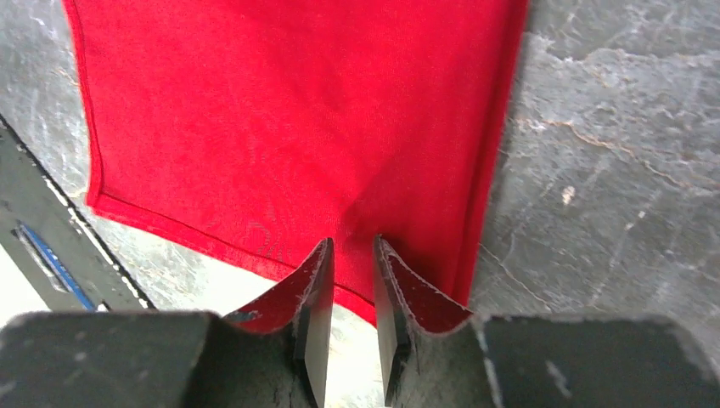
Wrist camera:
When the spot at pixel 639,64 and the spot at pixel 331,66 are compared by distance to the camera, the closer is the spot at pixel 639,64.
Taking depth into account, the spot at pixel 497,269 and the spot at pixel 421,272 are 3cm apart.
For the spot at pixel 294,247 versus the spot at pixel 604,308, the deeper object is the spot at pixel 294,247.
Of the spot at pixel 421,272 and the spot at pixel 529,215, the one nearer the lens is the spot at pixel 529,215.
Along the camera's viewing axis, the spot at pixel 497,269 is 13cm out.
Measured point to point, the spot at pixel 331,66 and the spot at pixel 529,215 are 9cm apart.
